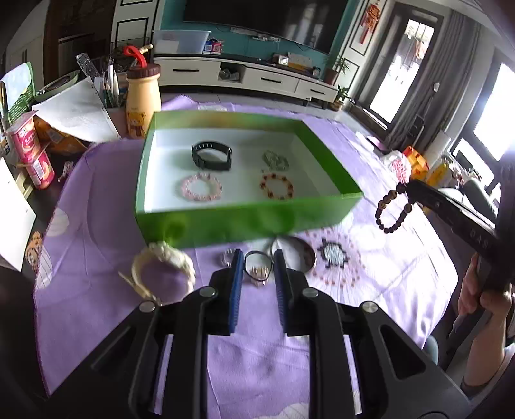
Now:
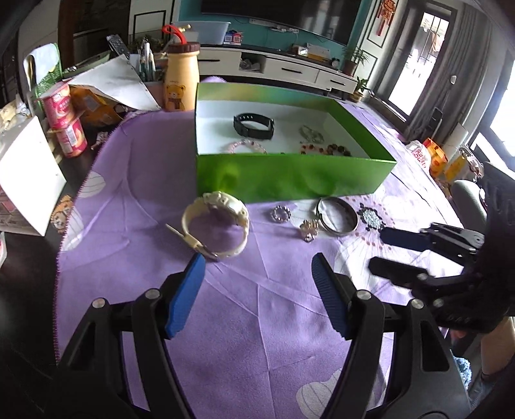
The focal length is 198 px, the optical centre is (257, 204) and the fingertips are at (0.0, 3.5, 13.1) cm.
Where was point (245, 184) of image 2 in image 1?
[195, 229]
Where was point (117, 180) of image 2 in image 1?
[78, 220]
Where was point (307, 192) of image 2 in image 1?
[262, 231]
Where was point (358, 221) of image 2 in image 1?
[316, 260]
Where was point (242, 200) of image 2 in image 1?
[190, 246]
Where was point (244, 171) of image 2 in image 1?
[192, 219]
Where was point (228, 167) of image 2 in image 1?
[174, 217]
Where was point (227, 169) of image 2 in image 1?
[173, 219]
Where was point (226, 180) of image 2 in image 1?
[172, 229]
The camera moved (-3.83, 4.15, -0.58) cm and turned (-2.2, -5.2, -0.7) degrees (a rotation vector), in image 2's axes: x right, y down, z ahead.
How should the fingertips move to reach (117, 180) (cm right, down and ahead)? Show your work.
In image 1: (78, 220)
Lens distortion: too large to triangulate
Depth by eye ≈ 20.8 cm
Right of the camera ≈ -18.2 cm
Down from the camera ≈ -3.1 cm
Offset = (right, down, depth) - fingertips = (-18.2, -3.1, 20.8) - (0.0, 3.5, 13.1) = (-18.2, -6.6, 7.7) cm
Would closing now pinch that exact spot? no
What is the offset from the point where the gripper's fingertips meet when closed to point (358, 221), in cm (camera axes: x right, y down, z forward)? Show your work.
In image 1: (316, 260)
Lens distortion: too large to triangulate
Depth by eye ≈ 23.7 cm
Right of the camera ≈ 13.3 cm
Down from the camera ≈ 2.2 cm
Offset = (right, down, depth) - fingertips = (13.3, 2.2, 23.7) - (0.0, 3.5, 13.1) = (13.3, -1.3, 10.6) cm
Would closing now pinch that exact spot? no
